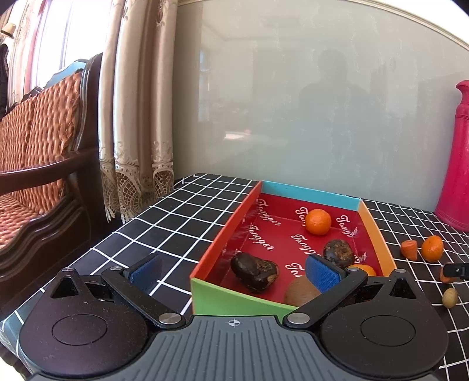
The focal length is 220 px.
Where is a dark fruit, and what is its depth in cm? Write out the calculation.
Location: (256, 273)
Edge pixels: (230, 265), (274, 280)
Span in the image = √((274 - 230)² + (280 - 265)²) = 46 px
Real span ≈ 4.1 cm
Distance from the camera = focal length × real span / span in the image = 220 × 4.1 / 46 = 19.6 cm
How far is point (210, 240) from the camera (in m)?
0.28
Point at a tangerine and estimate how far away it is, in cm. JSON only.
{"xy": [318, 221], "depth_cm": 28.3}
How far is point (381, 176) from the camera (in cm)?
45.3
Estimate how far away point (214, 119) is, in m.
0.54
